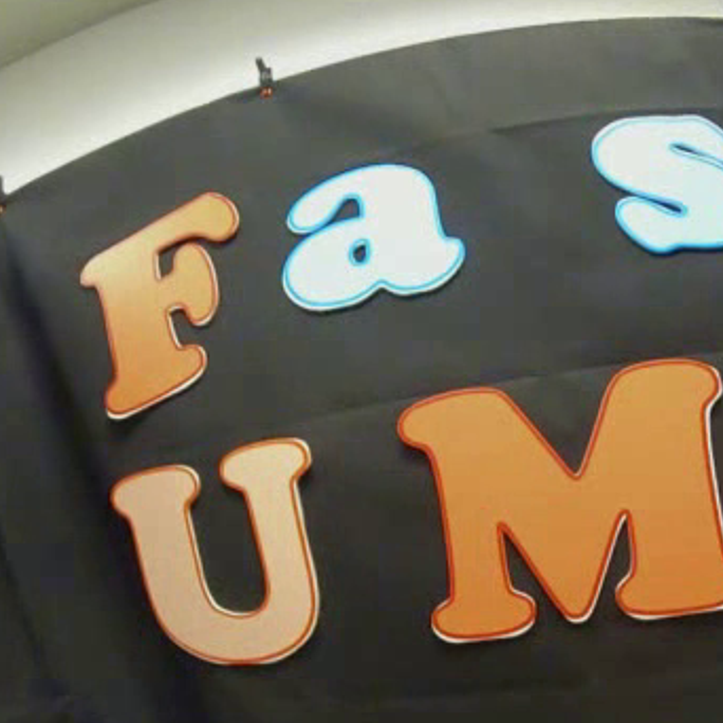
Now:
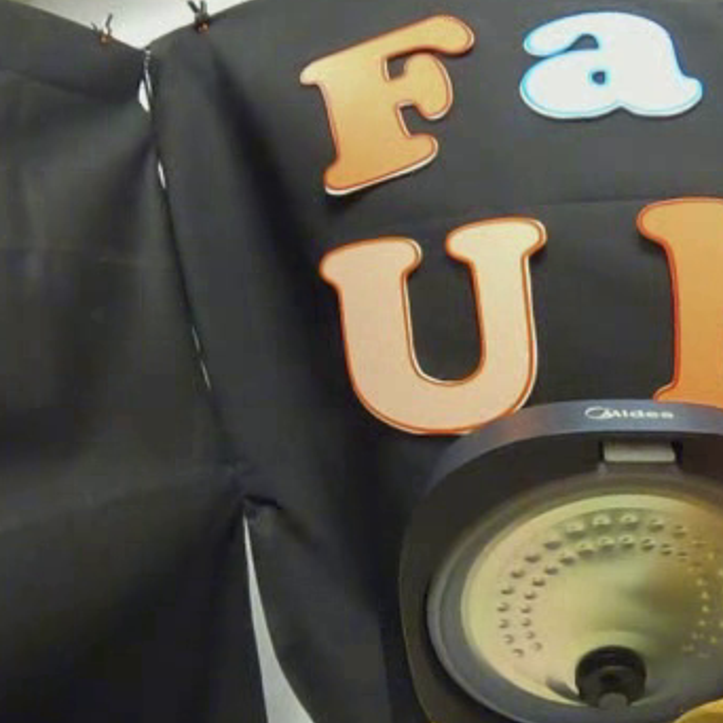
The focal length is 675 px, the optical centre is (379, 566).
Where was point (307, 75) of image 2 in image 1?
[86, 274]
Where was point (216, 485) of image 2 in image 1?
[45, 720]
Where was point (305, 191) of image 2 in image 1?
[91, 413]
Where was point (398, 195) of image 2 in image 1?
[175, 415]
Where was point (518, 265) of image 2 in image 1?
[288, 490]
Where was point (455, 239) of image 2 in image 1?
[228, 466]
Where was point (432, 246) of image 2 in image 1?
[208, 473]
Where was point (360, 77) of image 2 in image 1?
[134, 276]
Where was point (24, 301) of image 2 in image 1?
out of view
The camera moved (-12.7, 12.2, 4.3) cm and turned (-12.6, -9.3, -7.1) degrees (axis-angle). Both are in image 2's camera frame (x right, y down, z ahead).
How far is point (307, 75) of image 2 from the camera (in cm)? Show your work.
Match in image 1: (86, 274)
Lens distortion: too large to triangulate
Depth by eye ≈ 78.8 cm
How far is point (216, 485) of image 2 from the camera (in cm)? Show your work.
Match in image 1: (45, 720)
Lens distortion: too large to triangulate
Depth by eye ≈ 99.7 cm
